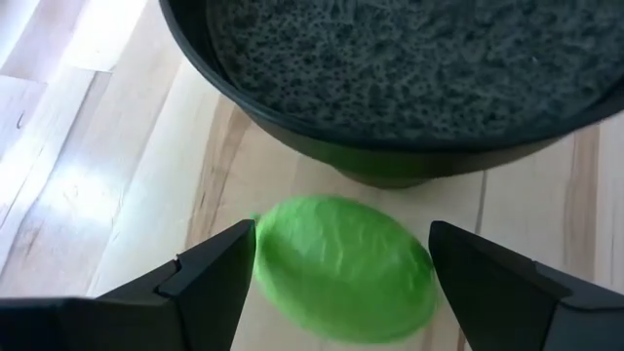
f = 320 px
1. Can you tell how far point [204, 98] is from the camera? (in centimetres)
15.4cm
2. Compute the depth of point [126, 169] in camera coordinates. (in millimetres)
144mm
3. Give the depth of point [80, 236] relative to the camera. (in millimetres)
138mm
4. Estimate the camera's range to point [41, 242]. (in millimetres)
139mm
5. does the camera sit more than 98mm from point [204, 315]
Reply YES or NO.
NO
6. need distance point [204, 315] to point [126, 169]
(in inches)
4.1in
